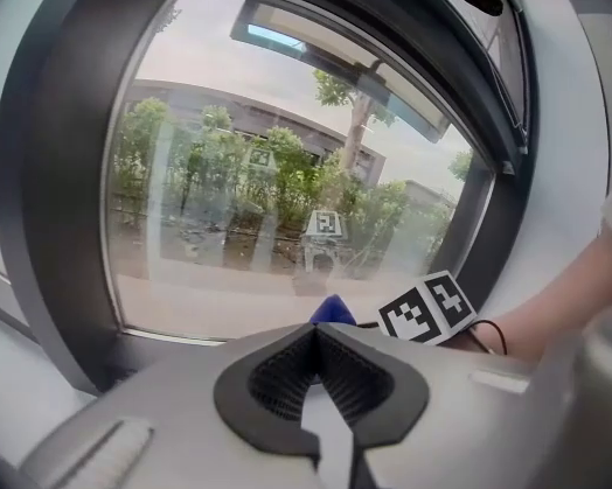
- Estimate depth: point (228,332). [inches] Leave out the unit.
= 14.0
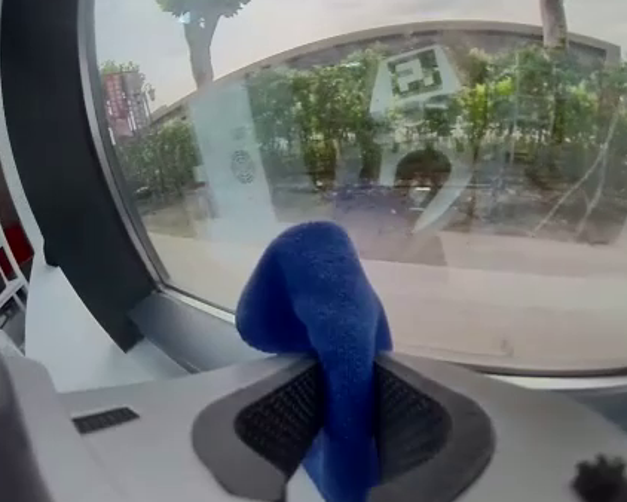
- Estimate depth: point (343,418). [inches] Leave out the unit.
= 3.3
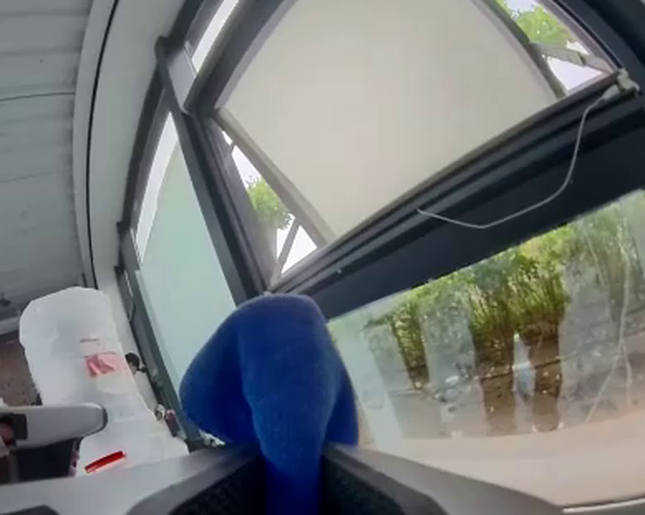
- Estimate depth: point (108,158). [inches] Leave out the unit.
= 55.9
